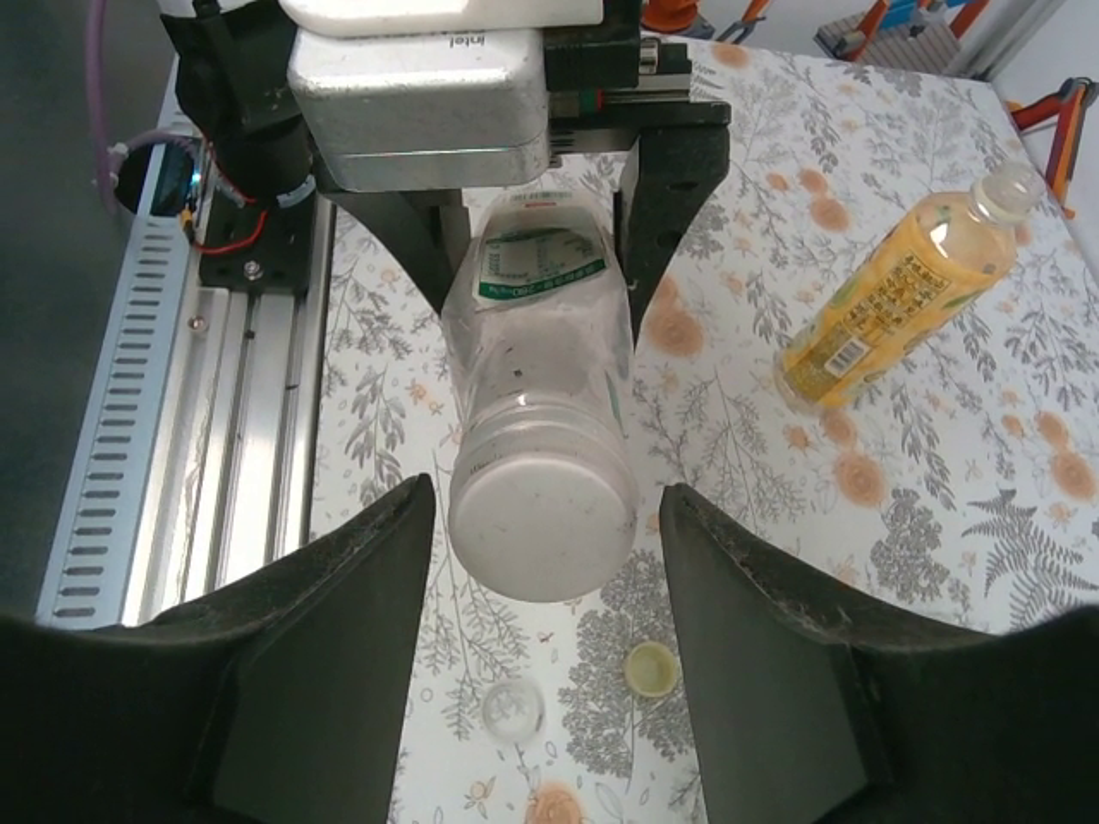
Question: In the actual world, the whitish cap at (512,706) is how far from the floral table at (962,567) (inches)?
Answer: Approximately 13.1 inches

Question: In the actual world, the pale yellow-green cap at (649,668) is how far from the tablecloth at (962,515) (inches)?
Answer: Approximately 10.8 inches

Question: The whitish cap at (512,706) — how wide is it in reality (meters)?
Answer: Approximately 0.036 meters

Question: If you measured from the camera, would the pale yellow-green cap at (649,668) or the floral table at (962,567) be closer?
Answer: The pale yellow-green cap

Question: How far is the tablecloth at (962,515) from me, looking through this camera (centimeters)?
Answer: Approximately 49.5 centimeters

